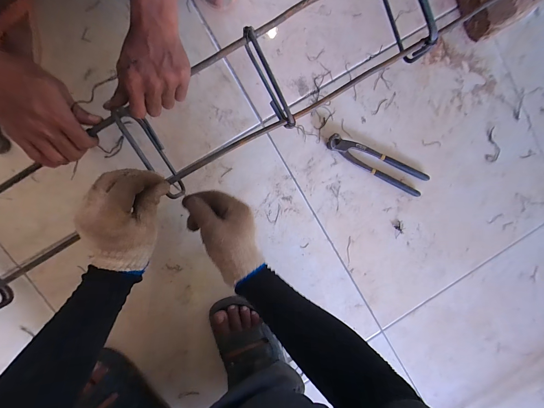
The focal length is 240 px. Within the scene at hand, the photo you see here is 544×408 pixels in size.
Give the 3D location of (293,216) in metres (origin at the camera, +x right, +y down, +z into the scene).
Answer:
(0.043, 0.024, 0.486)

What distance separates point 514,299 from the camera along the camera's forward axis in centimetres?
52.9

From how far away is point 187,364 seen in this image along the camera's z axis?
47.9 cm

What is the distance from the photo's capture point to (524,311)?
545 millimetres

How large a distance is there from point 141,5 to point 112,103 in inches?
4.68

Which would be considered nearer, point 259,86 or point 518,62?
point 259,86

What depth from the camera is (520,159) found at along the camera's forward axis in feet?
1.696

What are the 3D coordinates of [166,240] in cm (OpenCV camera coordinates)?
(-20.0, 6.8, 46.1)

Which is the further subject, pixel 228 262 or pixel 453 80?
pixel 453 80

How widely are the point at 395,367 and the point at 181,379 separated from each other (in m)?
0.464

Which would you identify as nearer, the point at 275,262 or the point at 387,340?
the point at 275,262

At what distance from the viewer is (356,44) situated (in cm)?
47.5

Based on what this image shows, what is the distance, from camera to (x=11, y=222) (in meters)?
0.427

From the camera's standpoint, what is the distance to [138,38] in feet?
0.943

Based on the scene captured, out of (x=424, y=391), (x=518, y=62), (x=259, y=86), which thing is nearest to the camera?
(x=259, y=86)

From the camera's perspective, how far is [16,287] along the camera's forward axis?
0.413m

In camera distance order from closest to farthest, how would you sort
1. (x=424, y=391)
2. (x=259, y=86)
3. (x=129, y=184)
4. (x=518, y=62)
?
(x=129, y=184)
(x=259, y=86)
(x=518, y=62)
(x=424, y=391)

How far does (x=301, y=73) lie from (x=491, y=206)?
0.503 metres

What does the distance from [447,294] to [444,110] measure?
0.388m

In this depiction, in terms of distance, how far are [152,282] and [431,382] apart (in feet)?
2.163

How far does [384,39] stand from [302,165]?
0.292m

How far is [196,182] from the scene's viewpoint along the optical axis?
45.1 cm

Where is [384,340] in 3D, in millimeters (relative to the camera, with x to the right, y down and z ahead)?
(251, 305, 545)
